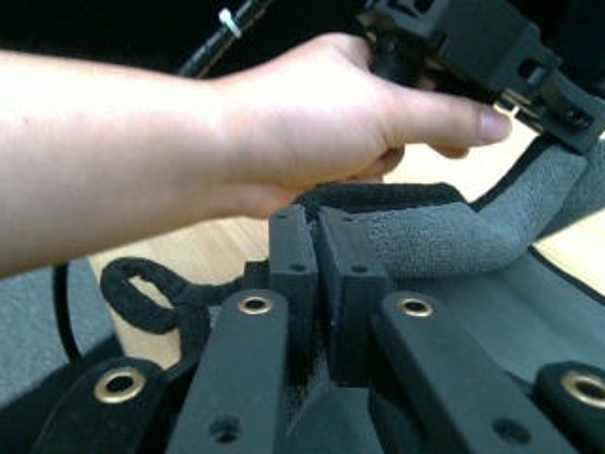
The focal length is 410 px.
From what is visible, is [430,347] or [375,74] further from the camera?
[375,74]

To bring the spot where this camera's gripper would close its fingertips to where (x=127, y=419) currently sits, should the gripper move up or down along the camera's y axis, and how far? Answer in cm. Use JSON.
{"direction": "down", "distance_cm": 1.8}

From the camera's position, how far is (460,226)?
7.31 inches

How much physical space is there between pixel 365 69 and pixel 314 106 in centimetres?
4.5

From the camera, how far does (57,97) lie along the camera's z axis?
142 mm

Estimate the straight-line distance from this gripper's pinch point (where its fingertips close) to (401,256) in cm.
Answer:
7.7

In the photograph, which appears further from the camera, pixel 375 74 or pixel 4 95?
pixel 375 74

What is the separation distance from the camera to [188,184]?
17.2 centimetres

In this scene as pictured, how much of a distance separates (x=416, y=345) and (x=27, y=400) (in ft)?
0.873

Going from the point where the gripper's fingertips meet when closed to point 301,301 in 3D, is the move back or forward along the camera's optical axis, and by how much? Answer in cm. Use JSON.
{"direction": "back", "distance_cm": 3.1}

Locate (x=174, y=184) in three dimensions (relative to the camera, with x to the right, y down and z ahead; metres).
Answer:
(-0.053, -0.018, 0.168)

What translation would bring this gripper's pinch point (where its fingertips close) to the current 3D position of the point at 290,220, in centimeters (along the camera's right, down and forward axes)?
(-0.5, -0.8, -0.6)

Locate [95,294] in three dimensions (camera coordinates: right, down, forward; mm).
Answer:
(-493, 160, 947)

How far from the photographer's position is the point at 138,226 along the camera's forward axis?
0.563 ft

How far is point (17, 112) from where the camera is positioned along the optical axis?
5.29 inches

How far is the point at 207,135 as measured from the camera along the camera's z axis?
167 mm

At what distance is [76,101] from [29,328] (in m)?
0.909

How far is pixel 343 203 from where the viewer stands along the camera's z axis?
17.8 centimetres

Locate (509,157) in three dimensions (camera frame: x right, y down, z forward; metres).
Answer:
(0.209, -0.070, 0.428)

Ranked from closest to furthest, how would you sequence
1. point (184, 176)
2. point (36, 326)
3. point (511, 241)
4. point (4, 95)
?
point (4, 95)
point (184, 176)
point (511, 241)
point (36, 326)

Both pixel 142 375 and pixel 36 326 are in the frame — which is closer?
pixel 142 375

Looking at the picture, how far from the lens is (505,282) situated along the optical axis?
28.3 centimetres

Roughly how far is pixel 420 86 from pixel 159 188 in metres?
0.135

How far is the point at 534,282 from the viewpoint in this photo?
28.6 centimetres

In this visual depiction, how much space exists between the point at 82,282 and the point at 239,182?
37.28 inches

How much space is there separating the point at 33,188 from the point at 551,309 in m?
0.293

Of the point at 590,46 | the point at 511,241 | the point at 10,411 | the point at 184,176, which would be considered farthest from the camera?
the point at 590,46
